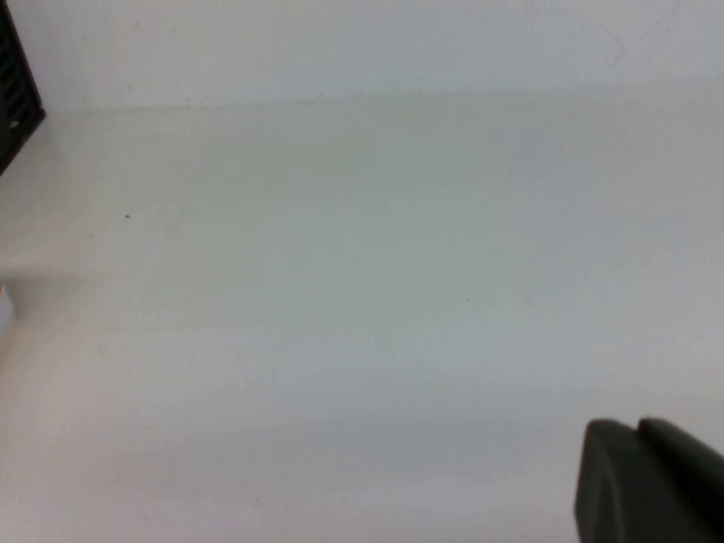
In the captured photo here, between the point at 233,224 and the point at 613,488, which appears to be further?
the point at 233,224

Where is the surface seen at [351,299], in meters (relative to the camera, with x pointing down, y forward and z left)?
(0.007, 0.384, 0.005)

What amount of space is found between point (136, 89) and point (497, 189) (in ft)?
1.027

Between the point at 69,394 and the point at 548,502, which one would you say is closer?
the point at 548,502

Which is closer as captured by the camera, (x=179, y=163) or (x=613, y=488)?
(x=613, y=488)

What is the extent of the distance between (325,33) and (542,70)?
7.07 inches

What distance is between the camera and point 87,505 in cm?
29.0

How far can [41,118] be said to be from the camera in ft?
1.874

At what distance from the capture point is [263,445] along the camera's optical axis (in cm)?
30.9

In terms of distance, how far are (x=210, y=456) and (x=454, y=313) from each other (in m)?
0.147

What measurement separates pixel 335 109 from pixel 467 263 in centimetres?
22.5

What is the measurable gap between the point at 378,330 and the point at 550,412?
9.6 centimetres

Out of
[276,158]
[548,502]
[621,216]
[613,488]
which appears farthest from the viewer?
[276,158]

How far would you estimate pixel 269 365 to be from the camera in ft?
1.138

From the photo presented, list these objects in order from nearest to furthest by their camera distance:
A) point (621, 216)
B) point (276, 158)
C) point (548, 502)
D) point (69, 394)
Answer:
1. point (548, 502)
2. point (69, 394)
3. point (621, 216)
4. point (276, 158)

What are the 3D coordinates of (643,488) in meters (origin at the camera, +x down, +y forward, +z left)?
(0.026, 0.091, -0.037)

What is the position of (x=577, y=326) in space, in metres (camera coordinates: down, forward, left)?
(0.021, 0.361, -0.114)

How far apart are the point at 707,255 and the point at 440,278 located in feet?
0.511

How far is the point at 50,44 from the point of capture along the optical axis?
547 mm

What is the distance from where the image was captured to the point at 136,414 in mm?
327

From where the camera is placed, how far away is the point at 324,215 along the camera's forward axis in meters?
0.448

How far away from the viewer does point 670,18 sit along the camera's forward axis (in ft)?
1.768

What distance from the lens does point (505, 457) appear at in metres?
0.300
